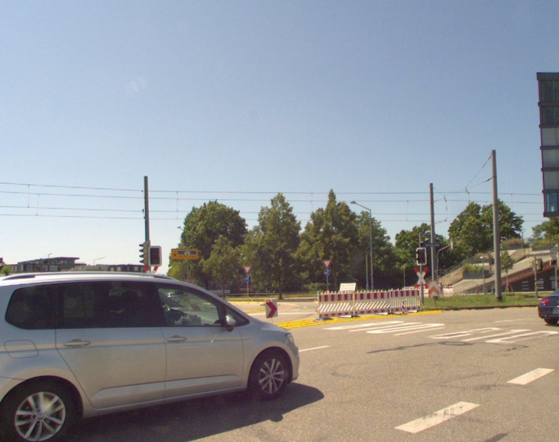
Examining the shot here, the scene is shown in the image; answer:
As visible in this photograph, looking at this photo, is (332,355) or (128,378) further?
(332,355)

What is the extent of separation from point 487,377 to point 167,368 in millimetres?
4836

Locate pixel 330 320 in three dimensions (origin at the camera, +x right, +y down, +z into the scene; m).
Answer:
(1.82, 3.64, 17.48)

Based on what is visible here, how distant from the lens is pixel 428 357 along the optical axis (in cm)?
919

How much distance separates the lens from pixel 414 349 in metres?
10.4

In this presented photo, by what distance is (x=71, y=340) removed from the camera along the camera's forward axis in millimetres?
4581

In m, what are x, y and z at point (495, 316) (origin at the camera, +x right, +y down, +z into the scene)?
(8.46, 3.77, 19.07)

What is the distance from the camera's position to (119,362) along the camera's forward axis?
15.8 ft

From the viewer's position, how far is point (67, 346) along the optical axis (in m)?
4.54

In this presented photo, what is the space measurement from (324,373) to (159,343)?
3.41 meters

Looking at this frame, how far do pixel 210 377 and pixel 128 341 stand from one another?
3.81 ft

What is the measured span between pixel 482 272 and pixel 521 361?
6492cm

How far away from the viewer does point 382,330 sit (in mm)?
14363

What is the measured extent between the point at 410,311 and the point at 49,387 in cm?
1960

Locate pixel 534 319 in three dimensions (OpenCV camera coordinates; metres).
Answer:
(8.09, 3.15, 15.45)

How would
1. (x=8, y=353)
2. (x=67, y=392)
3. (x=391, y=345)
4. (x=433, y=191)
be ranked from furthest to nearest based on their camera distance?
1. (x=433, y=191)
2. (x=391, y=345)
3. (x=67, y=392)
4. (x=8, y=353)

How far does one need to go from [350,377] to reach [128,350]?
3.73 metres

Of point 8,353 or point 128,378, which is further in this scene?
point 128,378

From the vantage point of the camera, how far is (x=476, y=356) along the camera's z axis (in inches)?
359

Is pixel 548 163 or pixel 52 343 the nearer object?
pixel 52 343

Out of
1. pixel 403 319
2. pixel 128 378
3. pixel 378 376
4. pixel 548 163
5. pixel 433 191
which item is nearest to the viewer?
pixel 128 378

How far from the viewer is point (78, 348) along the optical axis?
4587 millimetres

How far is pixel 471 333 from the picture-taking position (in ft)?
43.6
